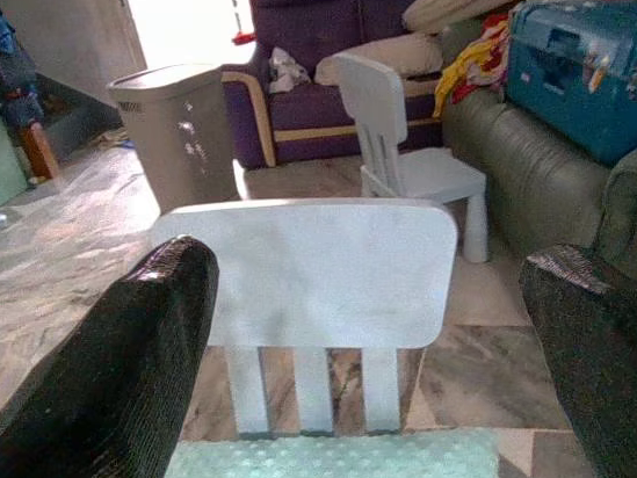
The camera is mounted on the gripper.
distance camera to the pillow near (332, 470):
53 centimetres.
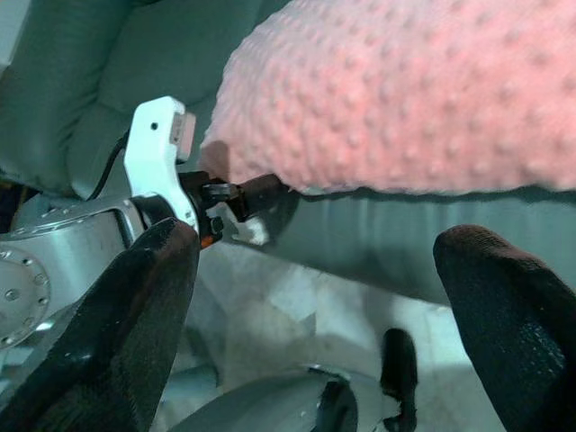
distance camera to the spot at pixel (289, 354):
89 centimetres.
